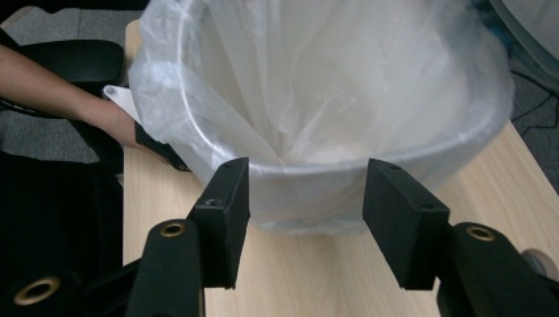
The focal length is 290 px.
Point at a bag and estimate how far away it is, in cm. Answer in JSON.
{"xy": [311, 86], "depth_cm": 34.1}
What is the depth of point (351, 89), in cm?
34.2
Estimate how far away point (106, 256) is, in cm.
40.4
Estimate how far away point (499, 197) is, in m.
0.403
